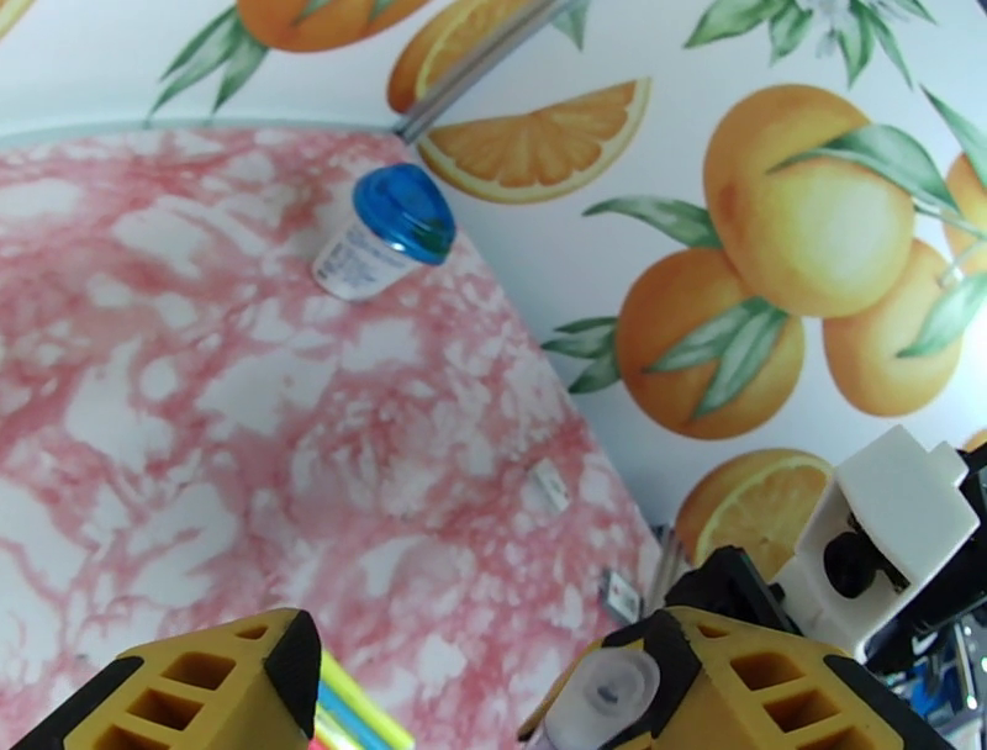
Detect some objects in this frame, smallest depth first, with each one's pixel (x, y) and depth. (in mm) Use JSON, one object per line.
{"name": "blue marker", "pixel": [330, 701], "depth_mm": 257}
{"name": "yellow marker", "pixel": [332, 674], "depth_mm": 269}
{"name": "white cup with blue lid", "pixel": [400, 222], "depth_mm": 378}
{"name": "small white eraser", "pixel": [544, 474], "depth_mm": 541}

